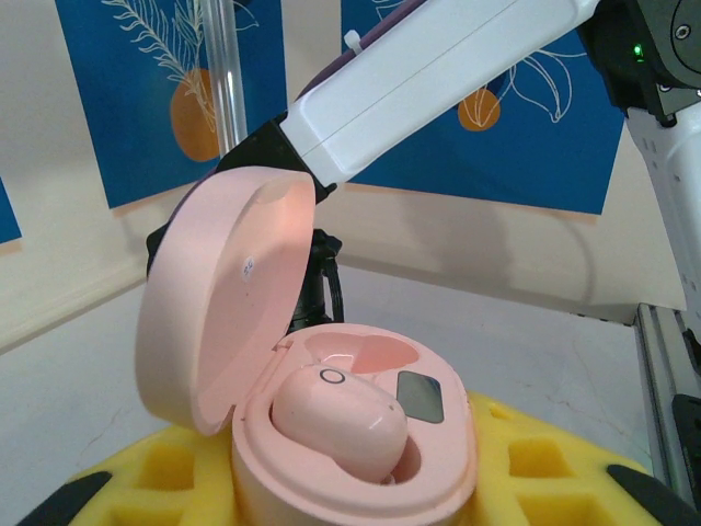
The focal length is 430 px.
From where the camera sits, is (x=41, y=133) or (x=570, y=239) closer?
(x=41, y=133)

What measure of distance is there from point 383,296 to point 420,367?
57.0cm

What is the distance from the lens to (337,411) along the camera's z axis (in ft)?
0.23

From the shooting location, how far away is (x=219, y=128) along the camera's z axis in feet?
2.71

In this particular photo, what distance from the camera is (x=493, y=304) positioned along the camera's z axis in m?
0.64

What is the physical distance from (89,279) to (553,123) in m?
0.71

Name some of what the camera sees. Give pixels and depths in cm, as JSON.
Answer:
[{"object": "pink charging case", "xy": [363, 460], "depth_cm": 6.8}]

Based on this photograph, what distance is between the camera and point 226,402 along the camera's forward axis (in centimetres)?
7.8

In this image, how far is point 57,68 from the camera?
0.55 metres

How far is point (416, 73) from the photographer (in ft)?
0.77

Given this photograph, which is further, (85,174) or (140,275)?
(140,275)

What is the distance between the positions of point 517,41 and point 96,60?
0.60 metres

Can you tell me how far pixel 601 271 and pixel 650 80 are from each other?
0.49 meters

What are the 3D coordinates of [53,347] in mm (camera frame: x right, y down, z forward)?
(-379, 109, 543)

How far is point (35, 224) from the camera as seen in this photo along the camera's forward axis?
562 mm

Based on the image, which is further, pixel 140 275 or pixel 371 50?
pixel 140 275

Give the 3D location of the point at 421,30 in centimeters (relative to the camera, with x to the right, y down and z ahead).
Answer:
(3.7, -12.2, 22.5)

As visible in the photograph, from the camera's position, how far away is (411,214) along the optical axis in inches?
29.44
